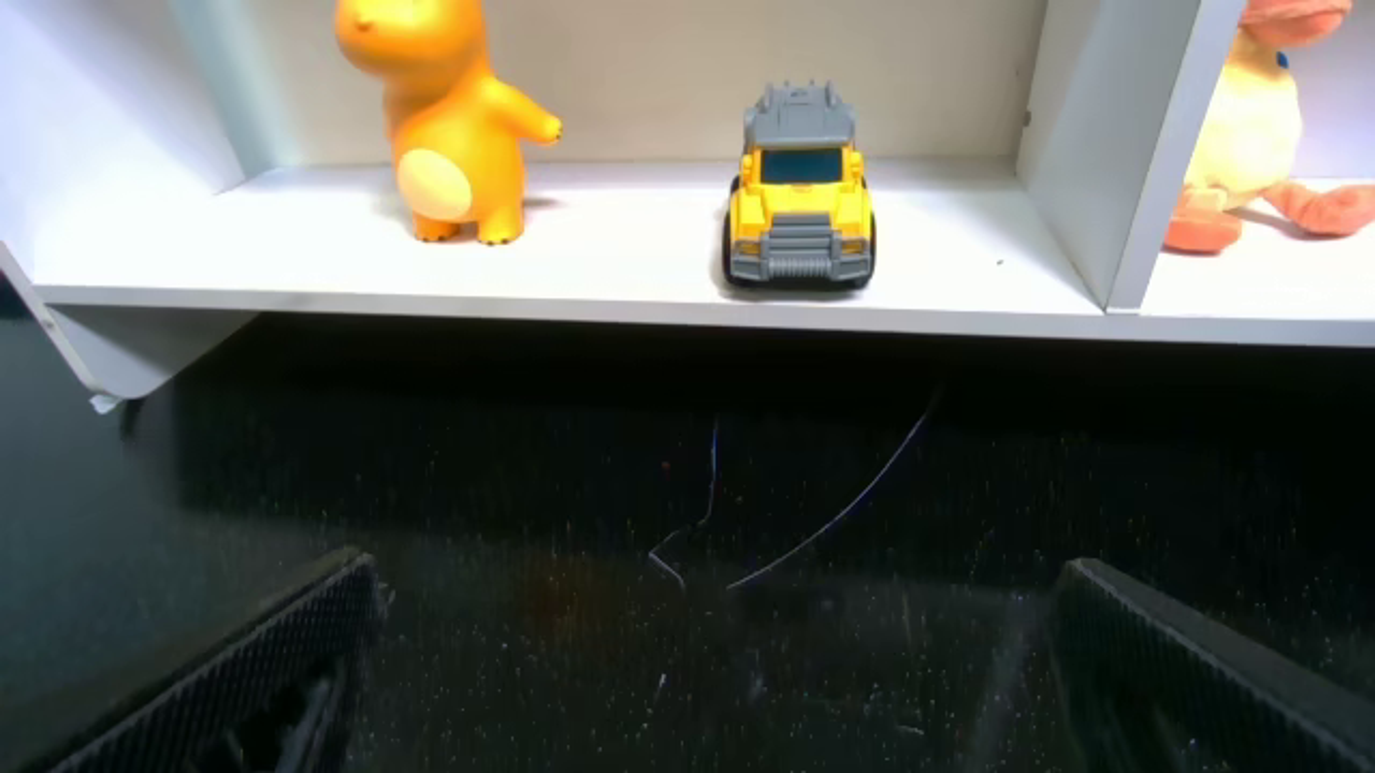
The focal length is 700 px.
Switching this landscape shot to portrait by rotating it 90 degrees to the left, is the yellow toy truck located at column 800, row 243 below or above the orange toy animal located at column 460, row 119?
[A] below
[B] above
B
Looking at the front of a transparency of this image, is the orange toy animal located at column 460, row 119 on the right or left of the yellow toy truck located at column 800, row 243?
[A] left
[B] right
A
